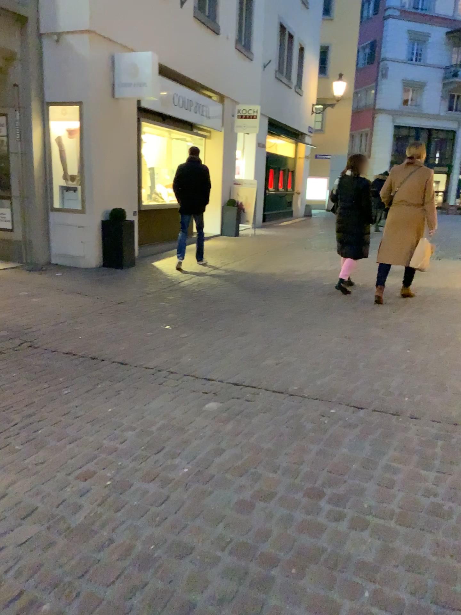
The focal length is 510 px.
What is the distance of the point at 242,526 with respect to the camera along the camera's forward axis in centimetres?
191

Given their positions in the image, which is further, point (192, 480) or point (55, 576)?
point (192, 480)

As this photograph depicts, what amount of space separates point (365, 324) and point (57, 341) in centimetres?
268

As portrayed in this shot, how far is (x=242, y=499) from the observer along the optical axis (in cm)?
207

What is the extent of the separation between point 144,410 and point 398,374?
1669 mm

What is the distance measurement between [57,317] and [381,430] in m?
3.46

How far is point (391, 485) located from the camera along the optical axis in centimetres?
213

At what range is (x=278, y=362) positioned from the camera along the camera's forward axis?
12.0 feet

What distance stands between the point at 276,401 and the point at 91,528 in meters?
1.38

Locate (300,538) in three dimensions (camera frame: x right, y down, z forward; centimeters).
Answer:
(26, 86, 184)

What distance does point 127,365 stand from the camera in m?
3.67

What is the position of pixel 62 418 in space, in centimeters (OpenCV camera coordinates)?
(-94, 66, 285)

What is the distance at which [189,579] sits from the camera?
1656 millimetres

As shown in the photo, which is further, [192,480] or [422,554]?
[192,480]

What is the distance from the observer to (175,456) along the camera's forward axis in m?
2.42

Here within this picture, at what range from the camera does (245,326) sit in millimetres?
4586

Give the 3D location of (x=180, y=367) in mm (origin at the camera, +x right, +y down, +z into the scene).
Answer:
(-351, 473, 3596)

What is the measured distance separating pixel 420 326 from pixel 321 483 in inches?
102

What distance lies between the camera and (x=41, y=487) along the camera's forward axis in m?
2.20

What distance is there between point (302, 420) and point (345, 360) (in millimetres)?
1036
